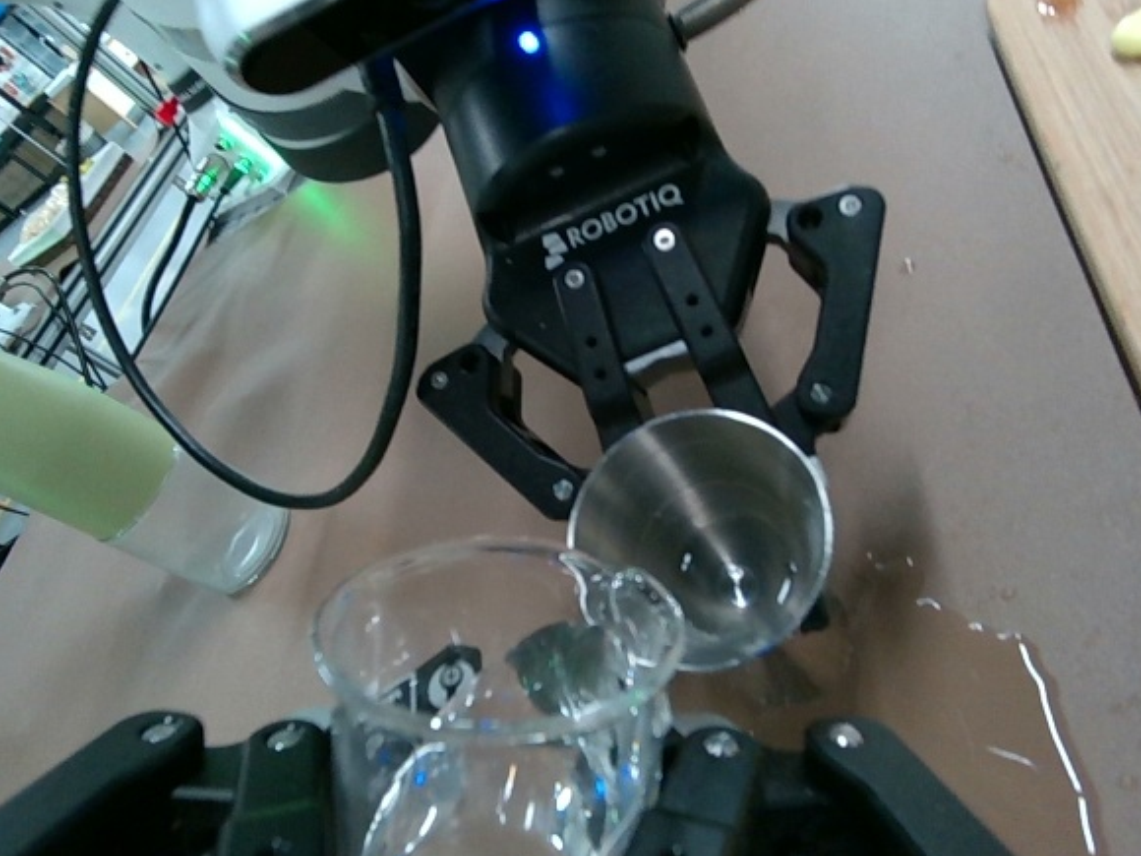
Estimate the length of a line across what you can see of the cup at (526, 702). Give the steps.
True size: about 4.8 cm
Edge pixels: (339, 702), (665, 702)
Size in pixels = 665 - 339 = 326 px
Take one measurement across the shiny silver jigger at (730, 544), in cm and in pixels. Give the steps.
True size: about 5.2 cm
Edge pixels: (629, 434), (801, 621)
Size in pixels = sqrt((801 - 629)^2 + (621 - 434)^2) = 254 px
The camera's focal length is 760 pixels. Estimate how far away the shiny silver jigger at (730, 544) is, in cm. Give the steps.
Depth = focal length * true size / size in pixels = 760 * 5.2 / 254 = 15.6 cm
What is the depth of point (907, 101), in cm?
37.1
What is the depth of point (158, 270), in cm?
92.2
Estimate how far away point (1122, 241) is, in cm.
24.9
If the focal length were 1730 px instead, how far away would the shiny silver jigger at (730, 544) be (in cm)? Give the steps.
Depth = focal length * true size / size in pixels = 1730 * 5.2 / 254 = 35.4 cm
